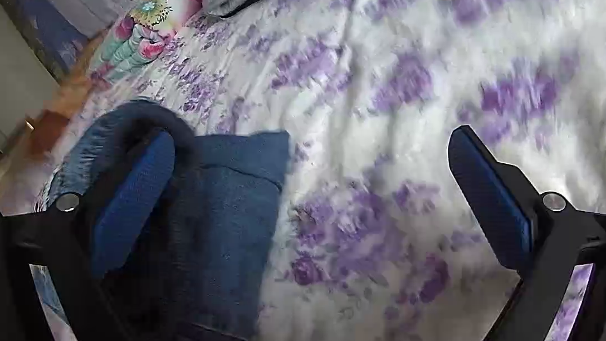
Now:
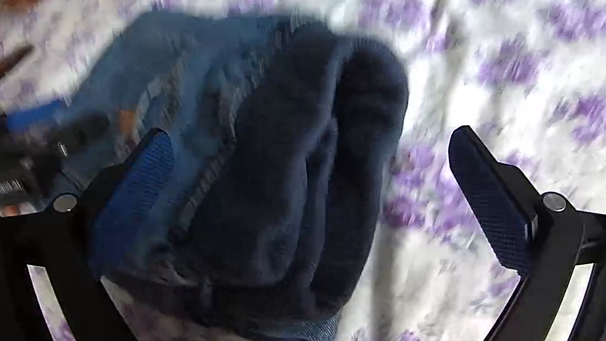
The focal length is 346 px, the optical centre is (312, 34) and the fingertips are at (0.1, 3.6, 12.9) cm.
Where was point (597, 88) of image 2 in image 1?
[509, 66]
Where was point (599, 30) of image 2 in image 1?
out of view
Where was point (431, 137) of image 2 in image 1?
[331, 189]
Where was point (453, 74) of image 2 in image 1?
[347, 116]
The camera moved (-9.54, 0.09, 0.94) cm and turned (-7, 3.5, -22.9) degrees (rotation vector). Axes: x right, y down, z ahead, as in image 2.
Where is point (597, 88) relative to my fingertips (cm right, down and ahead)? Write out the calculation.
Same point in image 1: (509, 66)
Lens distortion: too large to triangulate
Depth: about 15.6 cm
Right of the camera: about 17.6 cm
Down from the camera: about 3.3 cm
From the fingertips = (right, down, depth) - fingertips = (17.6, 3.3, 15.6) - (0.1, 3.6, 12.9) = (17.5, -0.3, 2.7) cm
Between the fingers? no
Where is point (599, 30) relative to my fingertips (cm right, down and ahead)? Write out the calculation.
Same point in image 1: out of view, so can't triangulate
Depth: about 19.2 cm
Right of the camera: about 21.5 cm
Down from the camera: about -0.3 cm
From the fingertips = (right, down, depth) - fingertips = (21.5, -0.3, 19.2) - (0.1, 3.6, 12.9) = (21.4, -3.9, 6.3) cm
Between the fingers? no
